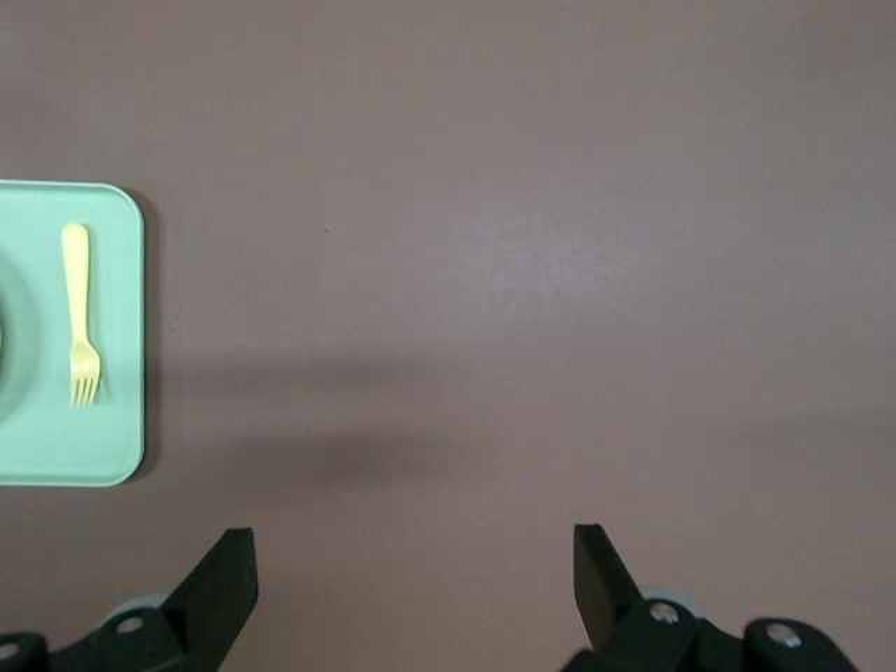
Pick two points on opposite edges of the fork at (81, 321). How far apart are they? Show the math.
Actual span ≈ 15.9 cm
Edge pixels: (77, 223), (86, 403)
Span in pixels = √((86 − 77)² + (403 − 223)²) = 180 px
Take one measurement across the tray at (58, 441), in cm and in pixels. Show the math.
Actual span ≈ 26.8 cm
Edge pixels: (72, 184), (72, 485)
Span in pixels = 485 − 184 = 301 px
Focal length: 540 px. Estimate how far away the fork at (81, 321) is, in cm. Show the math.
Distance from the camera = focal length × actual span / span in pixels = 540 × 15.9 / 180 = 47.7 cm
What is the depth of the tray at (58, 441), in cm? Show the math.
Distance from the camera = focal length × actual span / span in pixels = 540 × 26.8 / 301 = 48.1 cm
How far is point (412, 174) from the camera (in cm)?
47.9
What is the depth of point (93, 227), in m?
0.47
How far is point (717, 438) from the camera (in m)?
0.50
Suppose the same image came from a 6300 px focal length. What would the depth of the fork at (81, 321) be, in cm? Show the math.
Distance from the camera = focal length × actual span / span in pixels = 6300 × 15.9 / 180 = 556.5 cm
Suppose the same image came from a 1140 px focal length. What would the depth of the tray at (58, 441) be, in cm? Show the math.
Distance from the camera = focal length × actual span / span in pixels = 1140 × 26.8 / 301 = 101.5 cm
